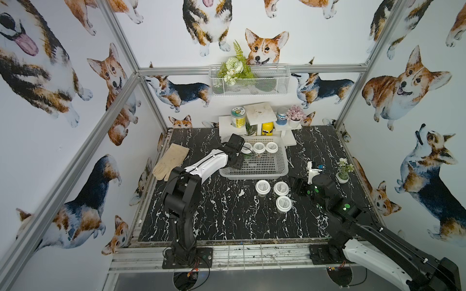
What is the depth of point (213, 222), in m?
0.84
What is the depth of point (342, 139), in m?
1.23
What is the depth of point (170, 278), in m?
0.71
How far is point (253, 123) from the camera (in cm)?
96.5
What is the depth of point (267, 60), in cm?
93.1
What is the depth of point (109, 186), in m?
0.74
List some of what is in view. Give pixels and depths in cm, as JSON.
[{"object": "white plastic perforated basket", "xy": [265, 166], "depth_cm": 103.7}, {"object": "small green plant pot", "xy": [250, 129], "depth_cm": 112.0}, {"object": "white wooden tiered shelf", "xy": [257, 114], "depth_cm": 98.7}, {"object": "small white potted flower", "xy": [342, 176], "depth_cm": 93.8}, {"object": "yellow sunflower seed can", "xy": [238, 114], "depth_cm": 96.4}, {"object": "pink flower pot", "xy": [295, 115], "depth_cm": 94.2}]
